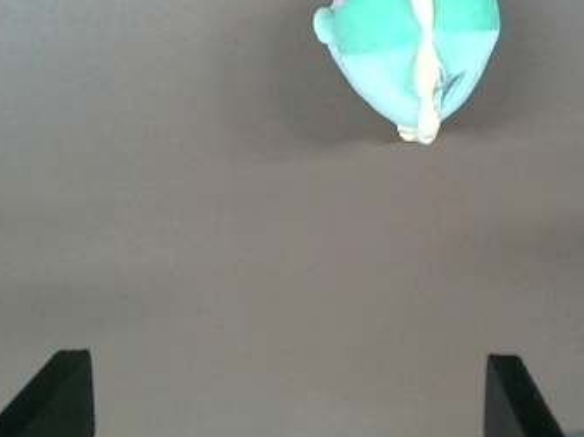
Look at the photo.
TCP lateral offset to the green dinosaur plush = 5.4 centimetres to the right
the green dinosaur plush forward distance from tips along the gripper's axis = 23.3 centimetres
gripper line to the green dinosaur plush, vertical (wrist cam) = 9.2 centimetres up
